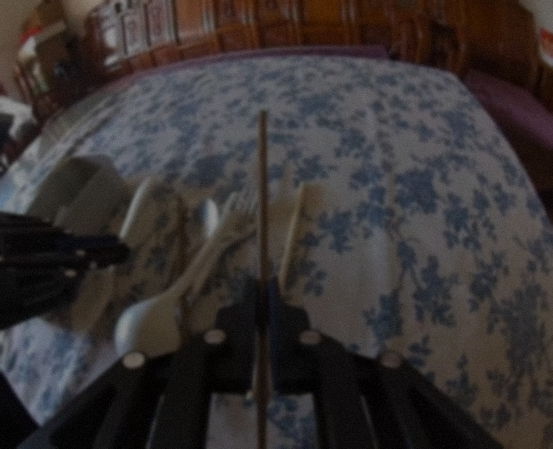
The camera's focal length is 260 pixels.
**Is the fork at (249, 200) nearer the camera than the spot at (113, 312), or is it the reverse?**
The spot at (113, 312).

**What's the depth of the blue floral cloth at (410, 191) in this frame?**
0.232 m.

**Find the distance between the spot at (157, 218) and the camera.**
0.251 m.

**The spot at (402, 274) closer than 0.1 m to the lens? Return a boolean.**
False

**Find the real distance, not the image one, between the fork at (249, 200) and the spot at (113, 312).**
0.166 m.

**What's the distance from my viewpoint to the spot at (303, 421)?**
0.127 m.

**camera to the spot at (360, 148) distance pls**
0.281 m.

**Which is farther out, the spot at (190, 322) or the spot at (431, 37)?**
The spot at (431, 37).

